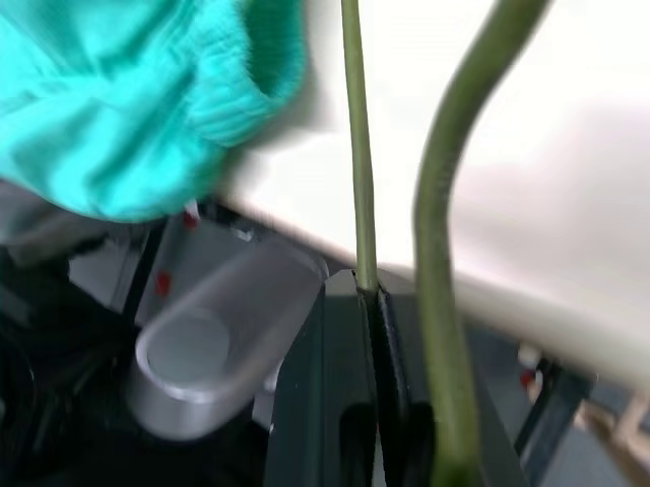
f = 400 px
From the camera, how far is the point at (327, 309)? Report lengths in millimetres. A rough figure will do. Approx. 72 millimetres
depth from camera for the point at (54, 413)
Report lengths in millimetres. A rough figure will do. Approx. 276 millimetres
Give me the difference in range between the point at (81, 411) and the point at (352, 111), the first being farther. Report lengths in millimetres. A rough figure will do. Approx. 206 millimetres
